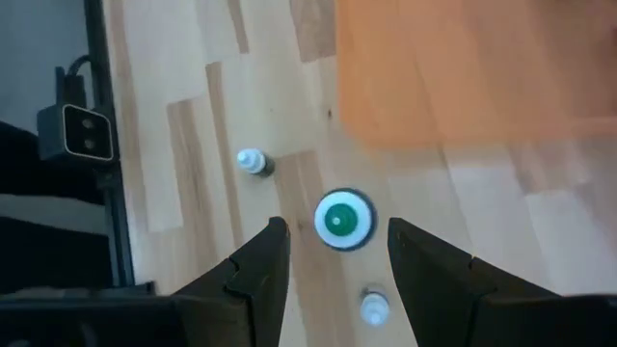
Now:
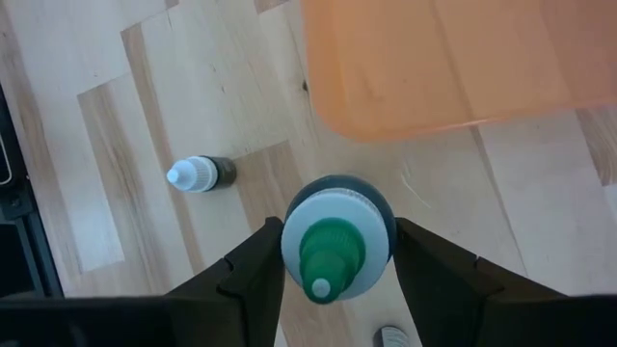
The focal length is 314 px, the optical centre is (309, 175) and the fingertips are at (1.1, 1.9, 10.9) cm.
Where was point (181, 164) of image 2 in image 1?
[246, 150]
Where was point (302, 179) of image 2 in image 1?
[321, 177]
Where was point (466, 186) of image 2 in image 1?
[433, 190]
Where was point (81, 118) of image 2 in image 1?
[167, 120]
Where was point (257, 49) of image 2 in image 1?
[299, 85]
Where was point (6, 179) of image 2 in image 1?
[109, 157]
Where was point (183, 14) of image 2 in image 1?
[250, 59]
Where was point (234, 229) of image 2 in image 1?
[269, 209]
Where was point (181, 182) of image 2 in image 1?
[245, 161]
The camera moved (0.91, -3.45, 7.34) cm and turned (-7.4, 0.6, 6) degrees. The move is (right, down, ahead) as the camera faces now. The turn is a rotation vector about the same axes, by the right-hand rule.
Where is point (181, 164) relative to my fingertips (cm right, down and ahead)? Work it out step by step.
Same point in image 1: (246, 150)
Lens distortion: small
Corrected for the turn = (246, 150) rotated by (7.4, -0.6, -6) degrees = (237, 116)
Parallax in x = 237 - 181 = 56 px
Pixels from centre = 237 - 309 = -72 px
Depth = (focal length * move right - pixels from centre * move ahead) / parallax = (314 * 0.91 - (-72) * 7.34) / 56 = (285.74 - (-528.48)) / 56 = 814.22 / 56 = 14.5 cm
Right of the camera = (x - centre x) * depth / focal length = (181 - 309) * 14.5 / 314 = -5.9 cm
Down from the camera = (y - centre y) * depth / focal length = (164 - 175) * 14.5 / 314 = -0.5 cm
Offset = (right, down, depth) - fingertips = (-5.9, -0.5, 14.5) - (1.1, 1.9, 10.9) = (-7.0, -2.4, 3.6) cm
Would closing now pinch that exact spot? no
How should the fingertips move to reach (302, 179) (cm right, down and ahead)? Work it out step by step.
Same point in image 1: (321, 177)
Lens distortion: small
Corrected for the turn = (321, 177) rotated by (7.4, -0.6, -6) degrees = (316, 135)
Parallax in y = 135 - 179 = -44 px
Pixels from centre = 135 - 175 = -40 px
Depth = (focal length * move down - pixels from centre * move ahead) / parallax = (314 * (-3.45) - (-40) * 7.34) / (-44) = (-1083.3 - (-293.6)) / (-44) = -789.7 / (-44) = 17.9 cm
Right of the camera = (x - centre x) * depth / focal length = (302 - 309) * 17.9 / 314 = -0.4 cm
Down from the camera = (y - centre y) * depth / focal length = (179 - 175) * 17.9 / 314 = 0.2 cm
Offset = (right, down, depth) - fingertips = (-0.4, 0.2, 17.9) - (1.1, 1.9, 10.9) = (-1.5, -1.7, 7.0) cm
Would closing now pinch that exact spot? no
